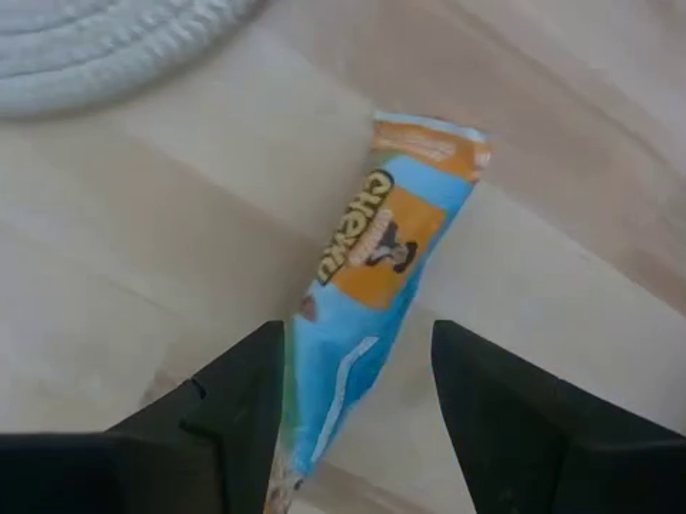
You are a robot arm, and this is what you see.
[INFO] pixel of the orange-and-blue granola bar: column 386, row 271
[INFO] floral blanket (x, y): floral blanket not found
